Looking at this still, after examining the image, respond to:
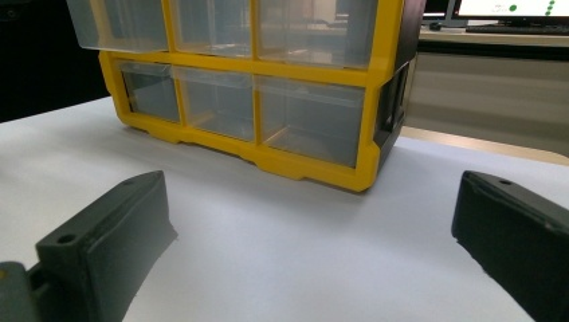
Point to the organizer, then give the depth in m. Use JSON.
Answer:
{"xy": [309, 126], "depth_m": 0.302}

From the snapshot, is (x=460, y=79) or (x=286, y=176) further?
(x=460, y=79)

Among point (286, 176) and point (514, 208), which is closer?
point (514, 208)

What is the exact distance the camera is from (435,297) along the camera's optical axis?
189 millimetres

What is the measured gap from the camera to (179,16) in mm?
325

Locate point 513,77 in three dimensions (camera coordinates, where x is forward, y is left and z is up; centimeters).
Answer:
(120.7, -95.6, 34.9)

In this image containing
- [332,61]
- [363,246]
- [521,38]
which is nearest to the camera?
[363,246]

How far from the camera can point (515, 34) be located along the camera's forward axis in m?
1.178

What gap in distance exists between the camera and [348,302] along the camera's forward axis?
0.187 meters

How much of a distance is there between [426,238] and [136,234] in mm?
230

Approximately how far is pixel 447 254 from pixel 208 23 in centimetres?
31.1

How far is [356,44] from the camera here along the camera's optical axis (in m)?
0.243

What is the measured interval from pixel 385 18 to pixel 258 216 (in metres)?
0.192

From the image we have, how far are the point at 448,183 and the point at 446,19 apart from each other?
1407mm

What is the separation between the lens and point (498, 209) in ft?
0.257

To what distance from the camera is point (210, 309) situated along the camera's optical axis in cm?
18.2

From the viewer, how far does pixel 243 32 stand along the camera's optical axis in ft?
0.952

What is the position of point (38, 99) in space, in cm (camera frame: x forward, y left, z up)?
(87.2, 74.0, 18.3)
